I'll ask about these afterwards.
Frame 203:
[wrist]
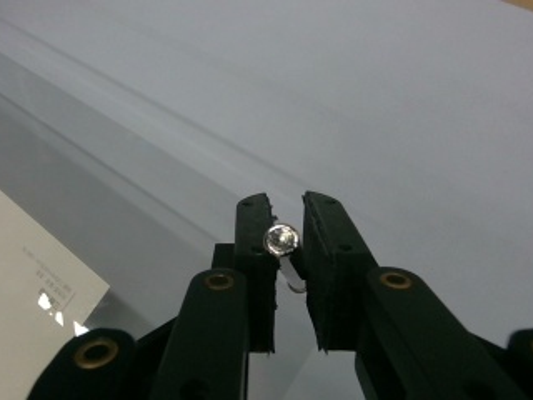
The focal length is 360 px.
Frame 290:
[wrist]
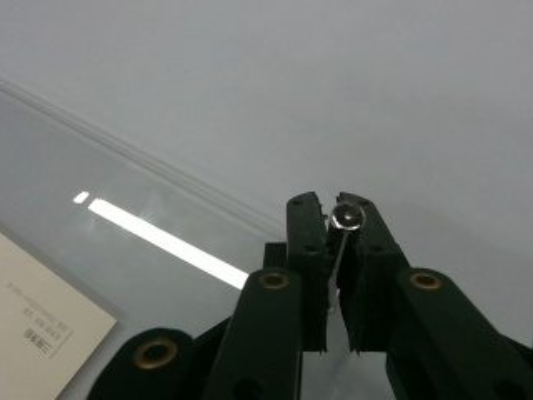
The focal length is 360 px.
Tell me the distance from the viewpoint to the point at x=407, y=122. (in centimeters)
15.4 centimeters

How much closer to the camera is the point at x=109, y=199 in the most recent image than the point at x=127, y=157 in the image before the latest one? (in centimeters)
5.9 centimeters

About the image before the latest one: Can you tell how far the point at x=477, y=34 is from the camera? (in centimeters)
23.7 centimeters

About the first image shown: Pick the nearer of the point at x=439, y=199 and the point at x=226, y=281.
the point at x=226, y=281

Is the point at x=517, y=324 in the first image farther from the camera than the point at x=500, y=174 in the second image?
yes

